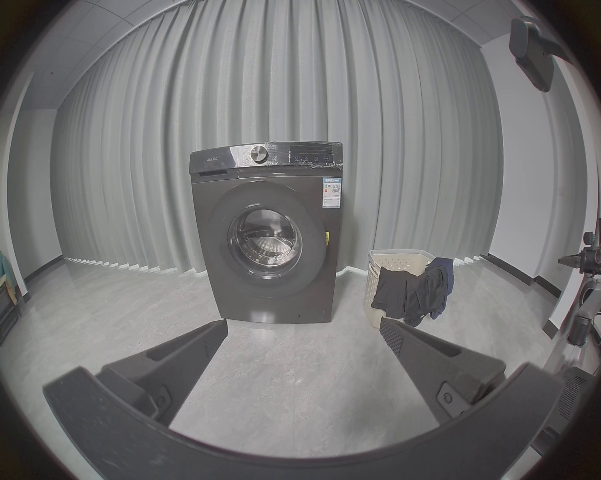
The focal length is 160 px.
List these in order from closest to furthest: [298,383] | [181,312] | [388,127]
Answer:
[298,383] → [181,312] → [388,127]

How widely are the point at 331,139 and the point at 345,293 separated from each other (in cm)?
106.2

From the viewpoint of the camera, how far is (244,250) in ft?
2.453

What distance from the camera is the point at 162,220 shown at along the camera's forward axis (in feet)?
3.746

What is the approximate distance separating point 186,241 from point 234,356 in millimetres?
1004

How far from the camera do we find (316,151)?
0.524m

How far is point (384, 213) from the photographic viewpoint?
1174mm

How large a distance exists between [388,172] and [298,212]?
931 millimetres

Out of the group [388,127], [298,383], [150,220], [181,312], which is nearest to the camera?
[298,383]

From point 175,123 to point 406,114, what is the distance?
1.764m

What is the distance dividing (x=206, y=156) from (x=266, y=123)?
2.152 ft

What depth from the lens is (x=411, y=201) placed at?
1123 millimetres

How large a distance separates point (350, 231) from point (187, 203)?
4.176ft

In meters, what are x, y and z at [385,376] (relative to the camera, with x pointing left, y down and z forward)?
(-0.346, 0.554, 0.489)

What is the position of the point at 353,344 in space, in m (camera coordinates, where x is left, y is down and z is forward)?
(-0.250, 0.493, 0.662)

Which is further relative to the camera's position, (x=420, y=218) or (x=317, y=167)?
(x=420, y=218)

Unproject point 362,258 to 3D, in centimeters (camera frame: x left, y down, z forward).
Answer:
(-50.3, 15.0, 126.8)

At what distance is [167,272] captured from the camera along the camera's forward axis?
124.5 centimetres

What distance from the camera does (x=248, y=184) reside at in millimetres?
561

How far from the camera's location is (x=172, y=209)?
3.545 ft

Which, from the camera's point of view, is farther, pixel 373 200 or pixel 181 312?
pixel 373 200

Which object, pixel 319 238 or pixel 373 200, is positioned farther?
pixel 373 200

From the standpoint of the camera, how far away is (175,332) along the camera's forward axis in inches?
26.34
